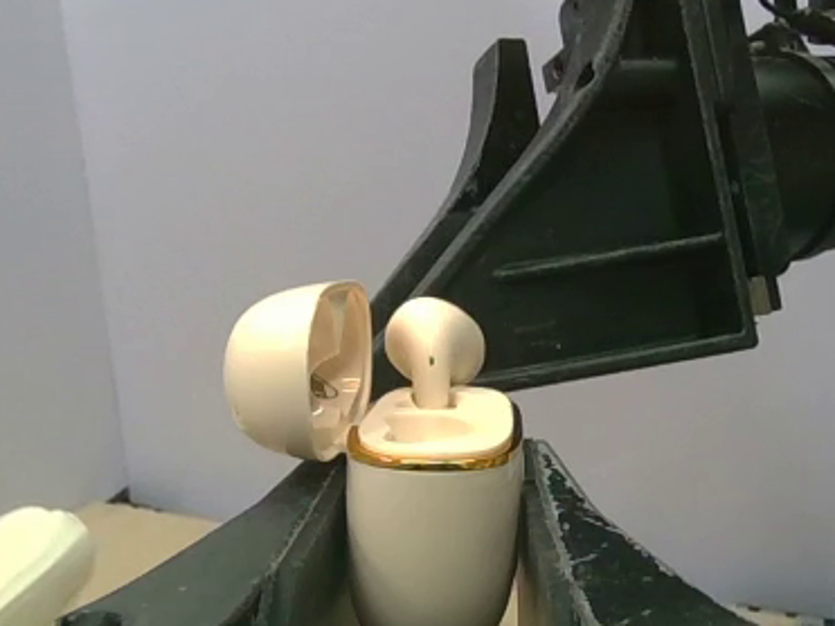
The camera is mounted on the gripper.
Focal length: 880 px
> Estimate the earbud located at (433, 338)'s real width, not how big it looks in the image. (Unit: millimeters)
That'd be about 14 millimeters.
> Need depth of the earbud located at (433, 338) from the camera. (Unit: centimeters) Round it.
I'd estimate 13 centimeters.
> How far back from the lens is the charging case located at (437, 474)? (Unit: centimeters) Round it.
Close to 10 centimeters.
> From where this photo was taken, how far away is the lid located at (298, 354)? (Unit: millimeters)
I'd say 103 millimeters.
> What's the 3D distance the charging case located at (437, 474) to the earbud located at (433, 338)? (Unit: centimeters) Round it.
Best guess: 3 centimeters.
